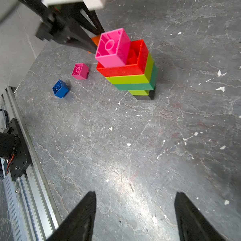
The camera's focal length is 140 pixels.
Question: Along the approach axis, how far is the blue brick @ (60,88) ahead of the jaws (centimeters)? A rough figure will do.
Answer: About 29 cm

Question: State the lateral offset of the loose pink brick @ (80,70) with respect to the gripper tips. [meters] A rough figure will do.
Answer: 0.15 m to the left

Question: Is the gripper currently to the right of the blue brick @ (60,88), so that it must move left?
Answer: Yes

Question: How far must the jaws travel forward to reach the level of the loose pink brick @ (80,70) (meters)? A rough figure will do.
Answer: About 0.29 m

